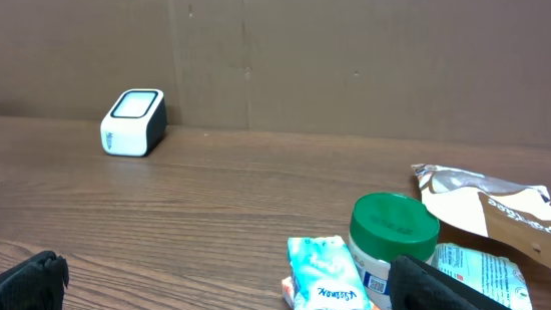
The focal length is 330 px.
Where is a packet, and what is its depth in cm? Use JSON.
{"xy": [331, 297], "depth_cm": 23.9}
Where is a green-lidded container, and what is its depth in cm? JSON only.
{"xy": [393, 225], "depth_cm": 26.0}
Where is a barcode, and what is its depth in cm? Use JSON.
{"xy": [378, 285], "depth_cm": 26.1}
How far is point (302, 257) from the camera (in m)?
0.273
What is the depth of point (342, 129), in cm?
60.8
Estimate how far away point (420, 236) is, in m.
0.246
